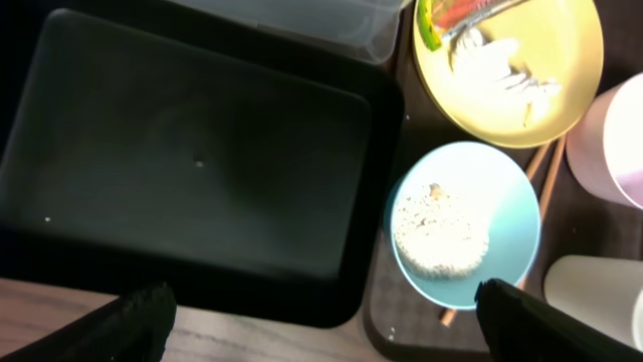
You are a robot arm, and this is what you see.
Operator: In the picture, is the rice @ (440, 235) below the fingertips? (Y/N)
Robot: N
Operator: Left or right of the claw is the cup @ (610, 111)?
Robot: right
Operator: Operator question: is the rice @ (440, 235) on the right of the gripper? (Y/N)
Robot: Y
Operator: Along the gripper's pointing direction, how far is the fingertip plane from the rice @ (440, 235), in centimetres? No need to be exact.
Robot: ~16 cm
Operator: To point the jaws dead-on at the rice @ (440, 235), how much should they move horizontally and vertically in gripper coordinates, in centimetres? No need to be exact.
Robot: right 10 cm; down 9 cm
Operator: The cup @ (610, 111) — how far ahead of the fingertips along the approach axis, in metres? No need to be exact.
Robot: ~0.19 m
